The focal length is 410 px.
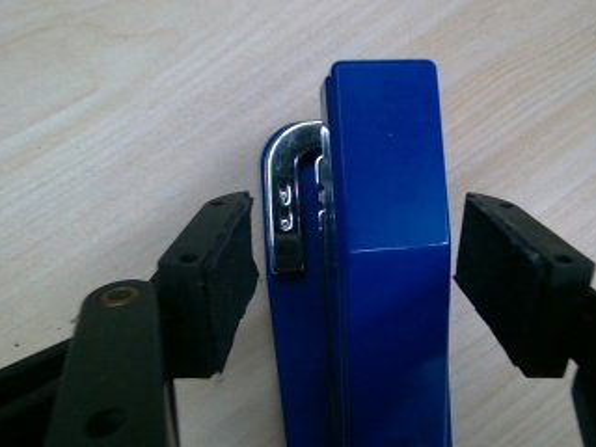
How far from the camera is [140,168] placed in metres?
0.140

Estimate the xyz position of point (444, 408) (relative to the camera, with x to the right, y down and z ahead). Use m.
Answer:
(0.032, 0.040, 0.085)

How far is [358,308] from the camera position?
0.084 metres

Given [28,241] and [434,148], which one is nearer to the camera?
[434,148]

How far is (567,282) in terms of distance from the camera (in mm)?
68

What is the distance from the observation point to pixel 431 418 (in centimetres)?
8.7

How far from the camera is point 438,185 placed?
0.271 ft

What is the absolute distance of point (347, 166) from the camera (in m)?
0.082

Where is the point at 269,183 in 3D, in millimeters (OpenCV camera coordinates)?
(-9, -12, 124)

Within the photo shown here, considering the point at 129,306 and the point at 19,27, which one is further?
the point at 19,27

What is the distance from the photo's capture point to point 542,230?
0.259ft

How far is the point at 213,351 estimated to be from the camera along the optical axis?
0.077 meters

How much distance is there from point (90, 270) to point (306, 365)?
7.6cm

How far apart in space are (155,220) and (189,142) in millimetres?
29

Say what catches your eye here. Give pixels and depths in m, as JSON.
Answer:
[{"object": "stapler", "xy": [384, 231], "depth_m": 0.081}]

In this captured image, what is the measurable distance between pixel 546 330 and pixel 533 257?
0.55 inches

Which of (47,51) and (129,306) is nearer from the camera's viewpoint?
(129,306)

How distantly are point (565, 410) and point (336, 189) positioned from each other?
120mm
